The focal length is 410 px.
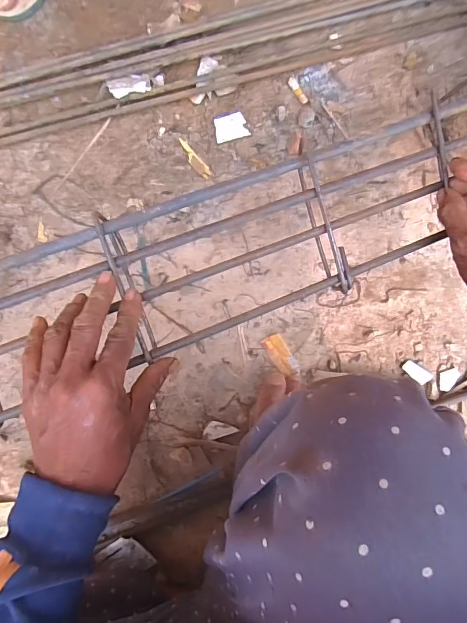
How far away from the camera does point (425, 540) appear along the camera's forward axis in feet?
0.497

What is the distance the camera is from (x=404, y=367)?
60.4 cm

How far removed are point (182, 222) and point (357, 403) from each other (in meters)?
0.426

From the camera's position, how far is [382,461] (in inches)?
6.52

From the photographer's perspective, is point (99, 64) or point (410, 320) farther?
point (410, 320)

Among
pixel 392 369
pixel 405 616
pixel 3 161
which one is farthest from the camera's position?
pixel 392 369

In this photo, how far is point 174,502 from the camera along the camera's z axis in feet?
1.873

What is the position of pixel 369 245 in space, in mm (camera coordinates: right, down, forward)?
(199, -96, 595)

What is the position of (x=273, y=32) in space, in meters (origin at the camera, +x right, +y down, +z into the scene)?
(0.053, -0.375, 0.553)

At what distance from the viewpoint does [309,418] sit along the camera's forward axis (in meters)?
0.195

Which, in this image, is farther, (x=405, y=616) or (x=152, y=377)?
(x=152, y=377)

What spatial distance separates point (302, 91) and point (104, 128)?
0.278m

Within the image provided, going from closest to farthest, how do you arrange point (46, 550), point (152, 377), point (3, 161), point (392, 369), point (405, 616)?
point (405, 616) → point (46, 550) → point (152, 377) → point (3, 161) → point (392, 369)

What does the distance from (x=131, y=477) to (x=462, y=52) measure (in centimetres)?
77.1

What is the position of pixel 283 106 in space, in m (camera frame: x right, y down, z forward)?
(0.071, -0.288, 0.575)

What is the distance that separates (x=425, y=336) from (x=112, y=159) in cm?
51.8

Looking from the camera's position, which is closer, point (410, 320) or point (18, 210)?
point (18, 210)

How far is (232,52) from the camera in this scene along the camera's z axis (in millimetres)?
566

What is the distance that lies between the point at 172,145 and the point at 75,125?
126mm

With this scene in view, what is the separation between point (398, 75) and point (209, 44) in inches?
10.68

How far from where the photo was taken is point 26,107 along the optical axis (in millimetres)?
529

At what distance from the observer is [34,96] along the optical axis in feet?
1.699

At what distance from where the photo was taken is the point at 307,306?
0.591 m
